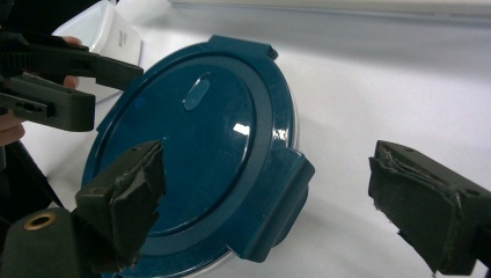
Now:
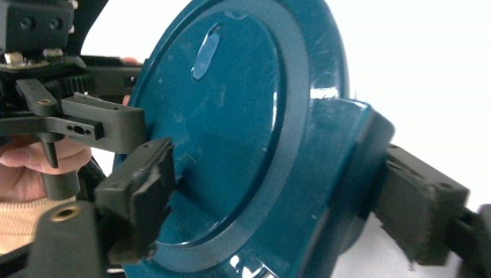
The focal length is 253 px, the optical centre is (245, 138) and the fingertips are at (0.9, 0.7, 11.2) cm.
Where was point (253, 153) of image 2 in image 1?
[227, 173]
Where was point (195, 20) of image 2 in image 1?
[187, 63]
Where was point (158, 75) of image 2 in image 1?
[147, 96]
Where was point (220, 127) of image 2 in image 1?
[203, 151]
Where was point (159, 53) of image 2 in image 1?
[150, 78]
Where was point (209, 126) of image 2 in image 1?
[194, 148]
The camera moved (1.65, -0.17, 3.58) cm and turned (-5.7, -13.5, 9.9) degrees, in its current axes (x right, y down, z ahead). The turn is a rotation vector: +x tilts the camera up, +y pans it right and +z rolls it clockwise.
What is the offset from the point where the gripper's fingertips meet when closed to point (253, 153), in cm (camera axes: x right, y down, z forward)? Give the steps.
Match in image 1: (227, 173)
Lens distortion: small
Corrected for the turn = (227, 173) rotated by (5.7, 13.5, -9.9) degrees = (291, 145)
Disparity in x = 291 - 253 = 38 px
Pixels from centre = 291 - 245 = 46 px
Depth = (focal length * move right - pixels from centre * move ahead) / disparity = (253 * 1.65 - 46 * 3.58) / 38 = (417.45 - 164.68) / 38 = 252.77 / 38 = 6.7 cm
Right of the camera = (x - centre x) * depth / focal length = (253 - 245) * 6.7 / 253 = 0.2 cm
Down from the camera = (y - centre y) * depth / focal length = (153 - 138) * 6.7 / 253 = 0.4 cm
Offset = (right, down, depth) - fingertips = (0.2, 0.4, 6.7) - (0.9, 0.7, 11.2) = (-0.7, -0.3, -4.5) cm
Between the fingers? maybe
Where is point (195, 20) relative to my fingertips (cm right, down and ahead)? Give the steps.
Match in image 1: (187, 63)
Lens distortion: small
Corrected for the turn = (187, 63) rotated by (5.7, 13.5, -9.9) degrees = (232, 44)
Disparity in x = 232 - 195 = 37 px
Pixels from centre = 232 - 245 = -13 px
Depth = (focal length * move right - pixels from centre * move ahead) / disparity = (253 * 1.65 - (-13) * 3.58) / 37 = (417.45 - (-46.54)) / 37 = 463.99 / 37 = 12.5 cm
Right of the camera = (x - centre x) * depth / focal length = (195 - 245) * 12.5 / 253 = -2.5 cm
Down from the camera = (y - centre y) * depth / focal length = (20 - 138) * 12.5 / 253 = -5.8 cm
Offset = (right, down, depth) - fingertips = (-2.5, -5.8, 12.5) - (0.9, 0.7, 11.2) = (-3.4, -6.5, 1.3) cm
Between the fingers? no
